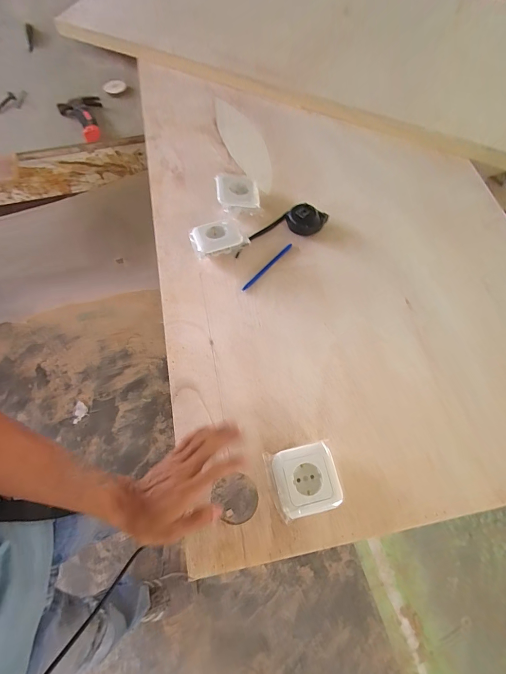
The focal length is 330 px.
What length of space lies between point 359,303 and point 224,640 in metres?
1.119

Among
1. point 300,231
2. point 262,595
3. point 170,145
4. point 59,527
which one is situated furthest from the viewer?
point 262,595

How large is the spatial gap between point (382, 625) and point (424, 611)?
145mm

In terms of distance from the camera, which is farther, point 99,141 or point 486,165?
point 486,165

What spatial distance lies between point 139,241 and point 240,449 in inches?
34.93

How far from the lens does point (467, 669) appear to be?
3.278 feet

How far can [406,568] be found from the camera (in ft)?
3.598

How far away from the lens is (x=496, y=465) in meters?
0.471

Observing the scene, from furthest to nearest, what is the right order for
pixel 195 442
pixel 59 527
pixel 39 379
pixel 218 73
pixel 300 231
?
pixel 39 379, pixel 218 73, pixel 300 231, pixel 59 527, pixel 195 442

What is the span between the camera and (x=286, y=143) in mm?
737

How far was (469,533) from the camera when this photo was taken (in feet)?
3.688

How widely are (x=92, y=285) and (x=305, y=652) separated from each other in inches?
55.66

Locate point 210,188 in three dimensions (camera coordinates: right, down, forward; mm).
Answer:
(-85, -297, 659)

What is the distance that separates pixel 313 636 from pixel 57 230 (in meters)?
1.470

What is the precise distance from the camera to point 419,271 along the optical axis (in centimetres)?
59.6

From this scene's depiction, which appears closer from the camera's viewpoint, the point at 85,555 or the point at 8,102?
the point at 8,102

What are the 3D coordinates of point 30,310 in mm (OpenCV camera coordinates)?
(-903, -106, 1340)

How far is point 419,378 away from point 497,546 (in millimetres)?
1021

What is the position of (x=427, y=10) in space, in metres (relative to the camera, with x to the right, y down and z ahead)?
(0.454, -0.849, 0.858)

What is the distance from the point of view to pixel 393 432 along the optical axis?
19.51 inches

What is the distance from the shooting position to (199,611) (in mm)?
1041

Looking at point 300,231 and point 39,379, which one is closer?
point 300,231

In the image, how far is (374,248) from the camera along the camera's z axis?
0.618 m
